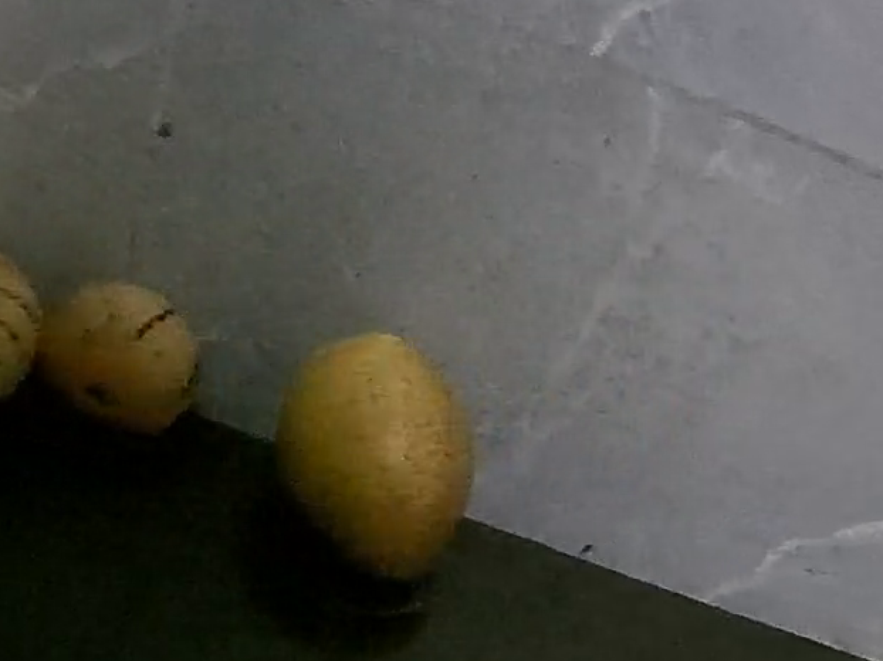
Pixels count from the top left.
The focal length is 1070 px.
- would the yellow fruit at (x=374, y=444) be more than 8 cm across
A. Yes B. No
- B.
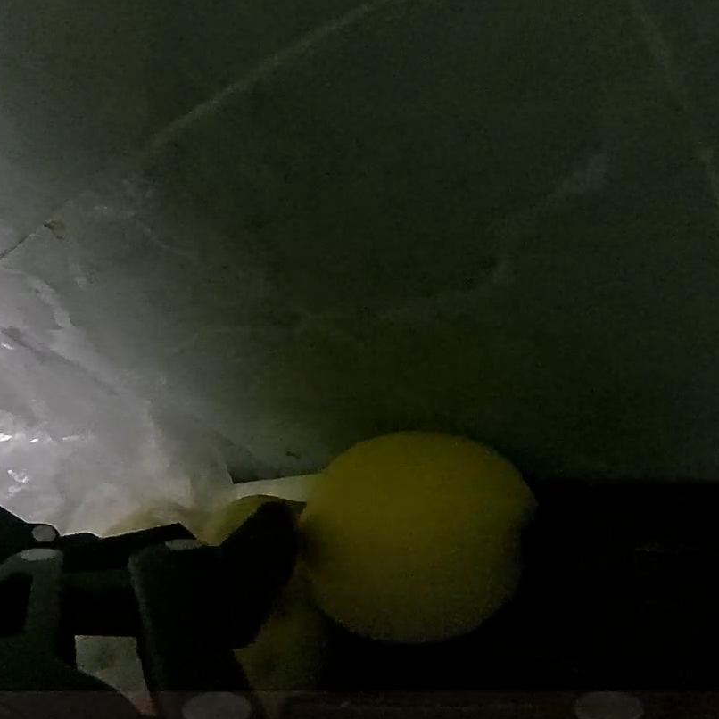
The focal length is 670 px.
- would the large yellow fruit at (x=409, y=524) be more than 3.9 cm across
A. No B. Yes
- B.
